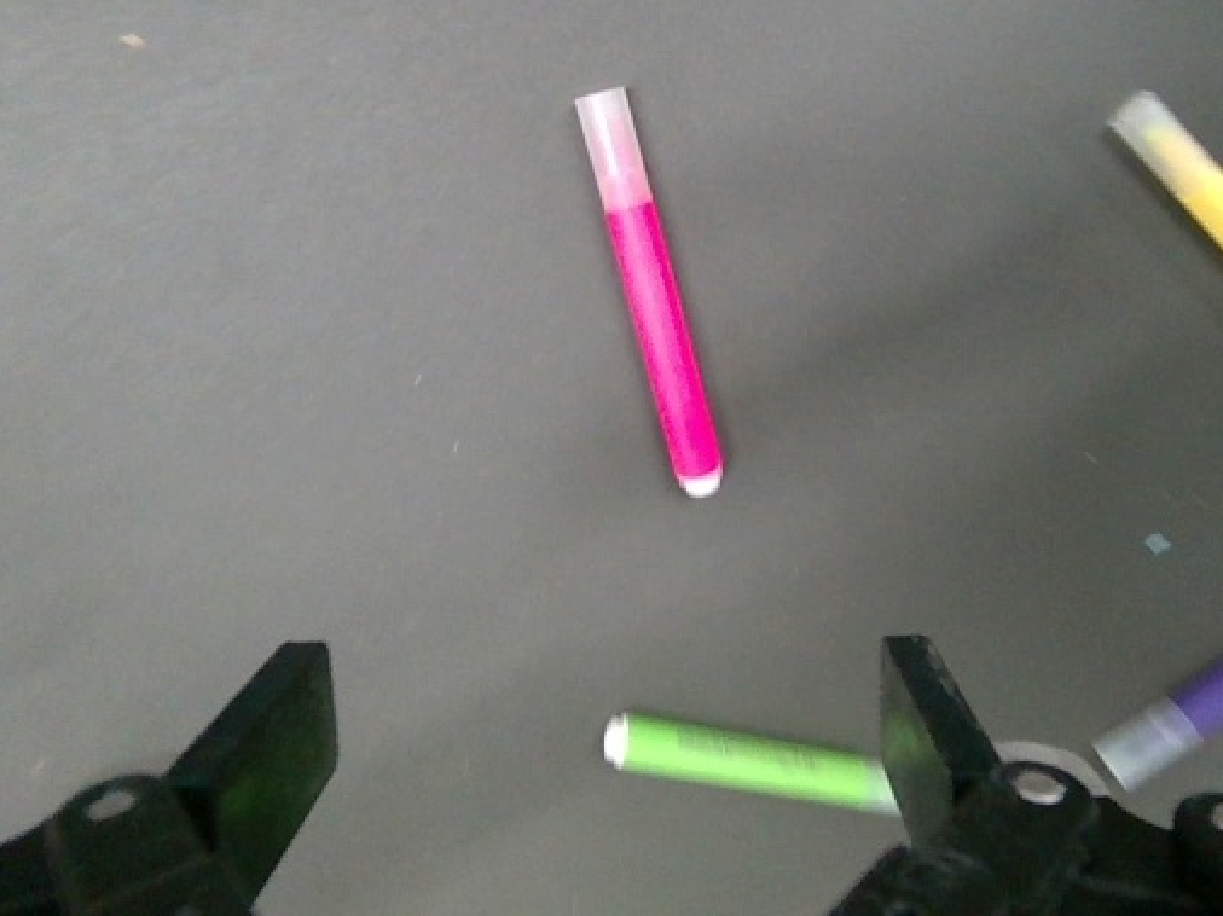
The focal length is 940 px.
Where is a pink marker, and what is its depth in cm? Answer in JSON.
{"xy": [632, 216], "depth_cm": 29.0}
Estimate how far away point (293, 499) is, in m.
0.309
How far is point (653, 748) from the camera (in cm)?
33.4
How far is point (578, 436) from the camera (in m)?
0.315
